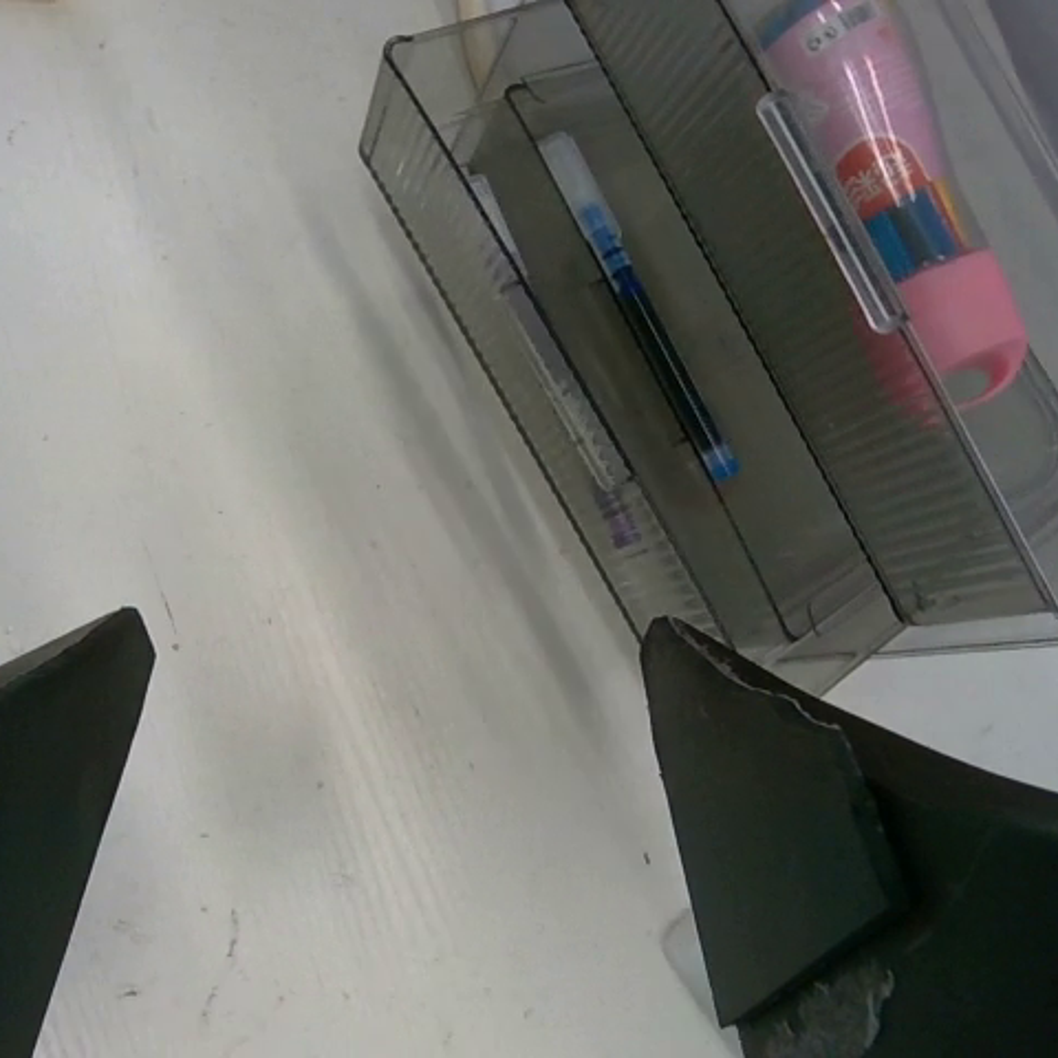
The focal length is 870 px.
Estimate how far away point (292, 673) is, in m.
0.321
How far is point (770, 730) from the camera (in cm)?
9.7
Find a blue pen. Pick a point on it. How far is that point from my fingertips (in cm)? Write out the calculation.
Where the fingertips would meet: at (393, 638), depth: about 14.9 cm
Blue pen: at (558, 148), depth: about 32.8 cm
Forward = object depth - fingertip depth = 32.8 - 14.9 = 17.9 cm
Right of the fingertips: about 5.5 cm
Down from the fingertips: about -16.6 cm
Distance = sqrt(forward^2 + right^2 + down^2) = sqrt(17.9^2 + 5.5^2 + (-16.6)^2) = 25.0 cm
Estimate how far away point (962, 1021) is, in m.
0.066
